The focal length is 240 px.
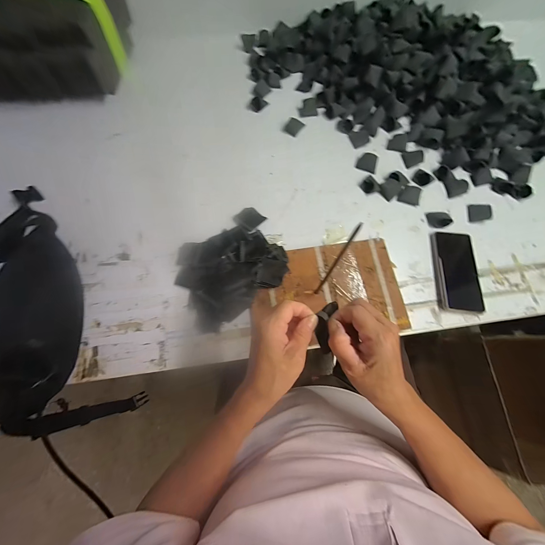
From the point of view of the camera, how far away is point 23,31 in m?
0.474

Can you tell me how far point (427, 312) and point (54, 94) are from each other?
3.051 feet

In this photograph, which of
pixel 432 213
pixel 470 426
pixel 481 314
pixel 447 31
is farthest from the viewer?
pixel 470 426

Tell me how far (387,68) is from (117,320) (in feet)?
2.575

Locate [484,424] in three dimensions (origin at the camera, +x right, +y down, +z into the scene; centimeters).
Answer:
(66.1, 47.5, 76.1)

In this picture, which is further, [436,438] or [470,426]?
[470,426]

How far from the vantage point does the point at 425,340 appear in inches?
39.59

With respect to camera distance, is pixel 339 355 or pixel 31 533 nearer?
pixel 339 355

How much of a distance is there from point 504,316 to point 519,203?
0.869ft

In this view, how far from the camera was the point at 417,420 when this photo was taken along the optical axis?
247 millimetres

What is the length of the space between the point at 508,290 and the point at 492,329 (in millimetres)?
873

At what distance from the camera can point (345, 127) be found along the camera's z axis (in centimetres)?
58.1

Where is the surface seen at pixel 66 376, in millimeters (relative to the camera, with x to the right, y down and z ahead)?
(-322, 163, 381)

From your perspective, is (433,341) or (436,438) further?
(433,341)

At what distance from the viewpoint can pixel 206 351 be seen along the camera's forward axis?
0.418m

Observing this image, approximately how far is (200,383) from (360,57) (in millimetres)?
1265

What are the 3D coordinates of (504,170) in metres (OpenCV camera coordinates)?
(0.522, -0.229, 0.548)

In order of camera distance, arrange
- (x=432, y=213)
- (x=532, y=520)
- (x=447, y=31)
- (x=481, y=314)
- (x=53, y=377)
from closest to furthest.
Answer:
(x=532, y=520), (x=53, y=377), (x=481, y=314), (x=432, y=213), (x=447, y=31)

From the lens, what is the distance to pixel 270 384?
0.238m

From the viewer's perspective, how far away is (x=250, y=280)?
43.4 cm

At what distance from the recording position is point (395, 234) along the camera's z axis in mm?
500

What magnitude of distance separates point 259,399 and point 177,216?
15.62 inches

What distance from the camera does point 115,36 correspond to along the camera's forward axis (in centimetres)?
57.2
